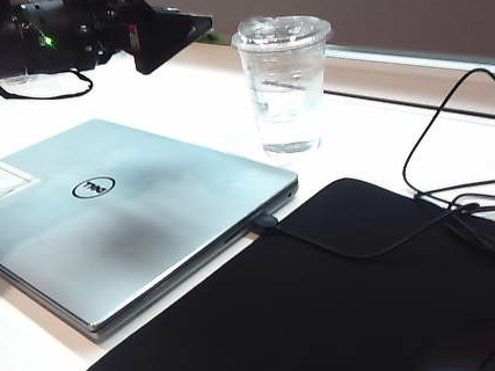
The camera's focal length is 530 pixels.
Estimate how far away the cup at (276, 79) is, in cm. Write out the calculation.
Physical size ≈ 13.5 cm
Edge pixels: (269, 154), (283, 16)
Size in pixels = √((283 - 269)² + (154 - 16)²) = 139 px
Depth = focal length · physical size / size in pixels = 530 · 13.5 / 139 = 51.5 cm
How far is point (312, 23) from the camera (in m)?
0.507
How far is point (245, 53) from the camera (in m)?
0.487
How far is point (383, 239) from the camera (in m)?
0.395
